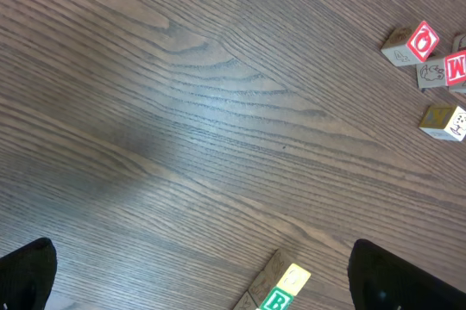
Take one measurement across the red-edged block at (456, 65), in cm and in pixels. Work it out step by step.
Actual size ≈ 3.2 cm
Edges: (455, 52), (459, 83)
Size in pixels = √((459 − 455)² + (83 − 52)²) = 31 px
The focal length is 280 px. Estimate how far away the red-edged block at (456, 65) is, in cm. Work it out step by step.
Distance from the camera = focal length × actual size ÷ size in pixels = 280 × 3.2 ÷ 31 = 28.9 cm
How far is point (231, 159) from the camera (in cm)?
28.5
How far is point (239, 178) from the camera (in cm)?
29.1
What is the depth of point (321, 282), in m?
0.341
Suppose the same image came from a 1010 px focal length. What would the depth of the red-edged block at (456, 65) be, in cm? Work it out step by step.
Distance from the camera = focal length × actual size ÷ size in pixels = 1010 × 3.2 ÷ 31 = 104.3 cm
